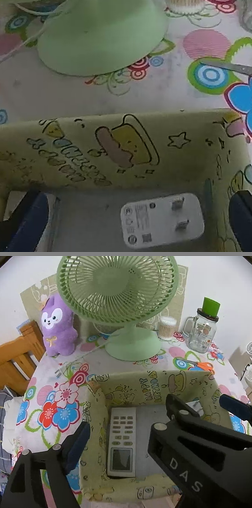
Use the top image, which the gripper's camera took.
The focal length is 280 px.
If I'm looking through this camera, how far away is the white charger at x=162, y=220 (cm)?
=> 15 cm
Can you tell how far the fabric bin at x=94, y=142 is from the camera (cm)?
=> 16 cm
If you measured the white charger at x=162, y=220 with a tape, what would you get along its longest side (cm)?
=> 5 cm
